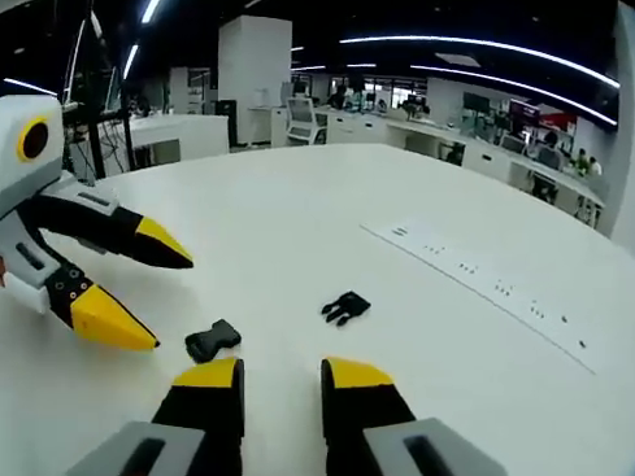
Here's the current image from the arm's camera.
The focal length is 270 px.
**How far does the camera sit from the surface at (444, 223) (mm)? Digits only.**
322

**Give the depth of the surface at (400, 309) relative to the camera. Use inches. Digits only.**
7.3

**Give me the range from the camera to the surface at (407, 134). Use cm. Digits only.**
254.8

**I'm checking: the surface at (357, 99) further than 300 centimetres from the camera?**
yes

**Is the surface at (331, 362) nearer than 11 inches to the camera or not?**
yes

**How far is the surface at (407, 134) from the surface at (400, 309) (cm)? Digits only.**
274.9

